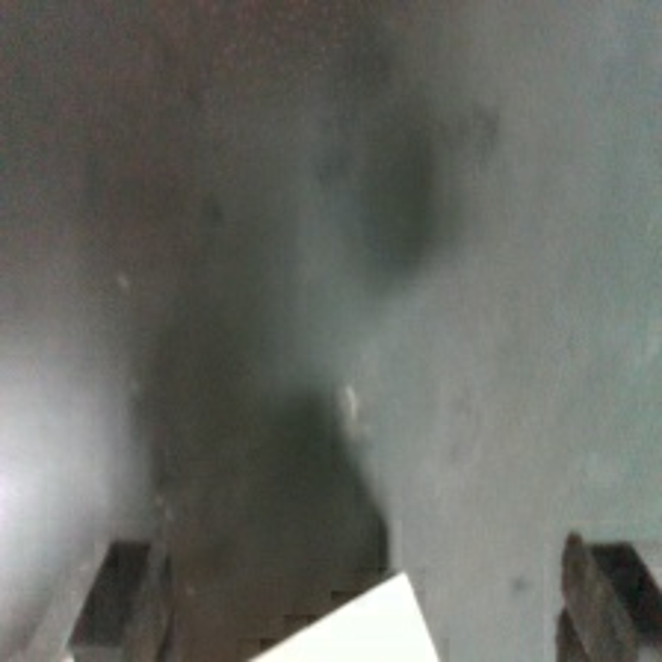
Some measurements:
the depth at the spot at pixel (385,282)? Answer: About 4.0 inches
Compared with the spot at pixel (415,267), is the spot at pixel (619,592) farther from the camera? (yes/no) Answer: No
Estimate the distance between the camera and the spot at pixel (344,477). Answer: About 4.4 inches
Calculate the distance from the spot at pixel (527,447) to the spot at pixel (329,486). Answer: About 2.3 inches
